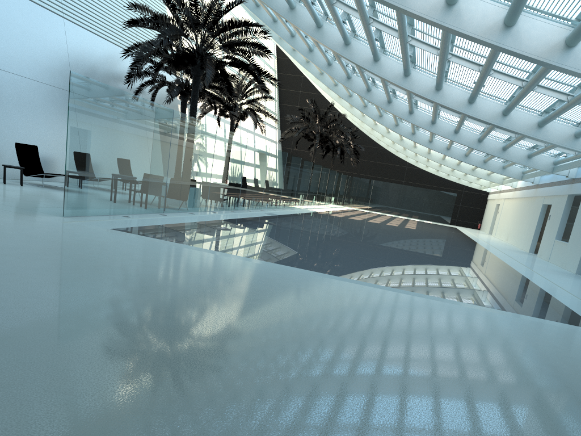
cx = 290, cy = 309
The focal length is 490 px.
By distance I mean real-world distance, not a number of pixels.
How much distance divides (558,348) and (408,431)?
3.70 meters

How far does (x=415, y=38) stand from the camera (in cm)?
1080

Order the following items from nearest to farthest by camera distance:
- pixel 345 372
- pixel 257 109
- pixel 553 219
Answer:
pixel 345 372, pixel 553 219, pixel 257 109

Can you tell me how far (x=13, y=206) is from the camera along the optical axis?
9927 millimetres

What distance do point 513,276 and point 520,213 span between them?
659 inches

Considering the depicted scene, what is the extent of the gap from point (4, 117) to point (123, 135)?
7207 mm

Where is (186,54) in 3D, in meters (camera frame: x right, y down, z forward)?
(-3.14, -7.72, 14.94)

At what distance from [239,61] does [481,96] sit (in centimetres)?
781

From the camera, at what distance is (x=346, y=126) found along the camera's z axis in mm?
43815

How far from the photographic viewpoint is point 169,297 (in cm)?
526

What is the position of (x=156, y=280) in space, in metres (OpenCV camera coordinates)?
(-1.60, -0.36, 5.90)

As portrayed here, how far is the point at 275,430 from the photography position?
9.39ft

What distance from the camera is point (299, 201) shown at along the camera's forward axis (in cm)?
2785

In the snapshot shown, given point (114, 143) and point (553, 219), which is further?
point (553, 219)

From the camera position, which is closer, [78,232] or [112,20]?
[78,232]

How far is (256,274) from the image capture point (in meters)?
7.25

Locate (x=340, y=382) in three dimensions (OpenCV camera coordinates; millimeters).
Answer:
(378, 548, 3722)

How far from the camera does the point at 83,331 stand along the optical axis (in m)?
3.88

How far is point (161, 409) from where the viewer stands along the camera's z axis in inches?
113

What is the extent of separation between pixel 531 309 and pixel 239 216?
10531mm

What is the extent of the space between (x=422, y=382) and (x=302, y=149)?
43.9m

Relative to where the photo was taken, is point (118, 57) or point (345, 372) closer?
point (345, 372)

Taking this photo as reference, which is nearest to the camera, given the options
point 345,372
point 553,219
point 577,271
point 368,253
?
point 345,372
